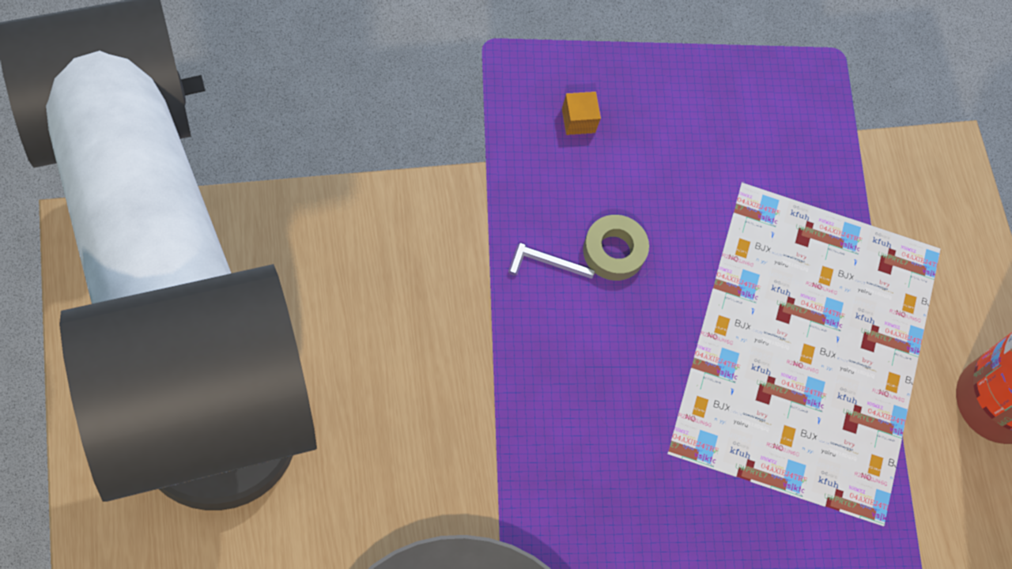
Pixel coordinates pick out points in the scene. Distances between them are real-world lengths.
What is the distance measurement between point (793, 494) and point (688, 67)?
456 mm

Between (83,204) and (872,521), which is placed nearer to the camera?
(83,204)

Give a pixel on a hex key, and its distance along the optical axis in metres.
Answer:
(545, 259), 1.339 metres

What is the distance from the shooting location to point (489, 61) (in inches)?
56.01

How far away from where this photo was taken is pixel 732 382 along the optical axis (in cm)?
132.1

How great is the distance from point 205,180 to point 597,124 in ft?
2.732

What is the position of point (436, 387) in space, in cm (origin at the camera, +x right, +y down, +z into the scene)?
(-6.4, 9.5, 128.7)

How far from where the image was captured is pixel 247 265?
1.311 metres

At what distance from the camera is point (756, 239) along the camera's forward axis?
138.1 cm

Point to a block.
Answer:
[581,113]

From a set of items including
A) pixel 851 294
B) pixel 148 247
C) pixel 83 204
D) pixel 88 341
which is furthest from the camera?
pixel 851 294

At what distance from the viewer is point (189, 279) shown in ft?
2.571

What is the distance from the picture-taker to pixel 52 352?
1.259m

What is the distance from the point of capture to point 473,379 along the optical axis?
129.4cm

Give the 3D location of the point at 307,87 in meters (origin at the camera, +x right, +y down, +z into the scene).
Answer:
(-0.301, -0.298, 2.106)

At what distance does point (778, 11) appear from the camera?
225.4 centimetres

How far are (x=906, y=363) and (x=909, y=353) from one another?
0.035 feet

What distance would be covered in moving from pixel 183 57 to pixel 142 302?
4.689ft

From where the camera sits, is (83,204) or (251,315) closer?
(251,315)
